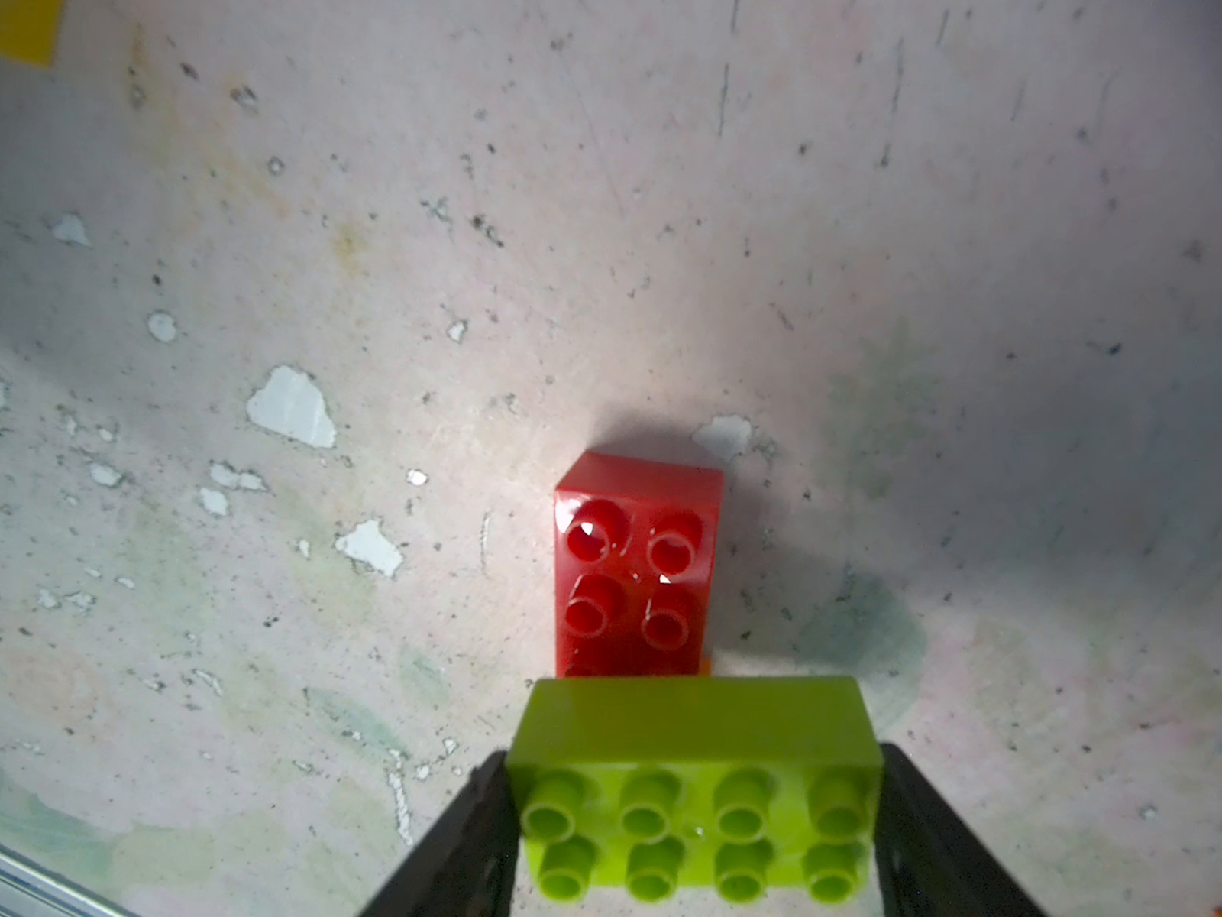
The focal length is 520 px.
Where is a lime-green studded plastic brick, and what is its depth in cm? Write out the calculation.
Location: (676, 781)
Endpoints: (514, 790), (879, 790)
Apparent size = 879 - 514 = 365 px
True size ~ 5.8 cm
Depth = focal length * true size / apparent size = 520 * 5.8 / 365 = 8.3 cm
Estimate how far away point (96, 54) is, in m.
0.10
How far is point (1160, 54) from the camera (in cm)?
8.3
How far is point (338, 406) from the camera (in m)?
0.12
